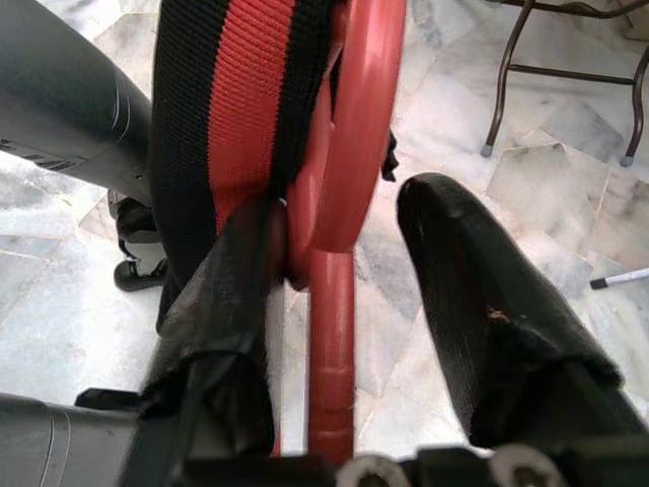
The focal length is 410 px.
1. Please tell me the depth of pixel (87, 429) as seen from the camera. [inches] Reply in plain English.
10.2 in, roughly.
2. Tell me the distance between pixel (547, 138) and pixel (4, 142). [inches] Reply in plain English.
roughly 49.4 in
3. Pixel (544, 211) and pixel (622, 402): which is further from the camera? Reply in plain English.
Pixel (544, 211) is more distant.
